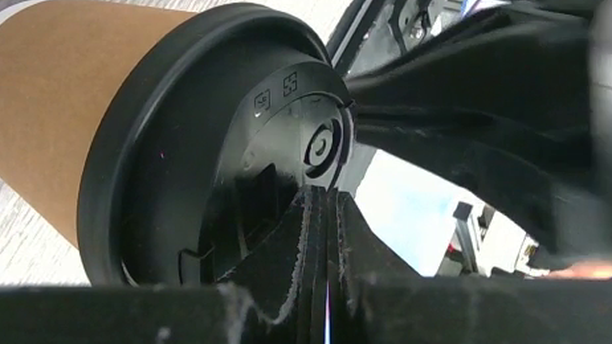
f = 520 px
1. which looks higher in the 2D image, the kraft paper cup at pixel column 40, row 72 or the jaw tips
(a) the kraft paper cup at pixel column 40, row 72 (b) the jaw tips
a
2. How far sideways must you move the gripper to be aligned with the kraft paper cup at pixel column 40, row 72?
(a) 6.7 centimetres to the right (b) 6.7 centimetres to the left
b
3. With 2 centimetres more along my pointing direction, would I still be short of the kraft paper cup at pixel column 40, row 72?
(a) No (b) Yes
a
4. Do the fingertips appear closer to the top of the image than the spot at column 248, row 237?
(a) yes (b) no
a
